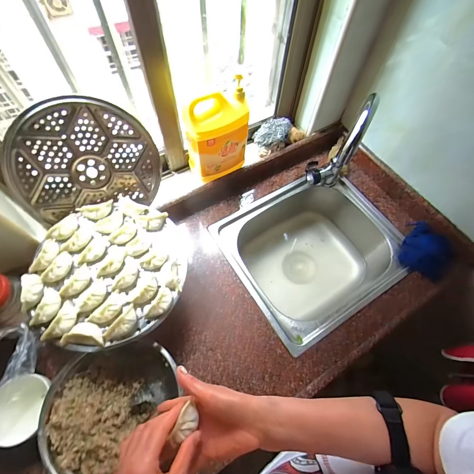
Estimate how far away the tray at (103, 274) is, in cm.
54.3
